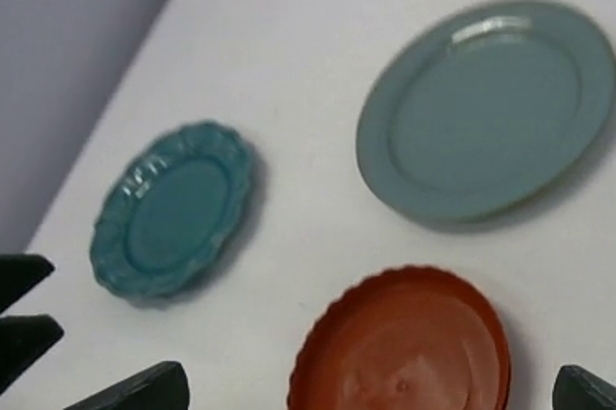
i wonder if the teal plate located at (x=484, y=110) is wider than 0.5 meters No
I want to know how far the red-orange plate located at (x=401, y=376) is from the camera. 46.8 centimeters
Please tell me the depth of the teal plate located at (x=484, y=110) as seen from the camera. 53.1 centimeters
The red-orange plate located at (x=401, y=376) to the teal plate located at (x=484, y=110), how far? 23.2 centimeters
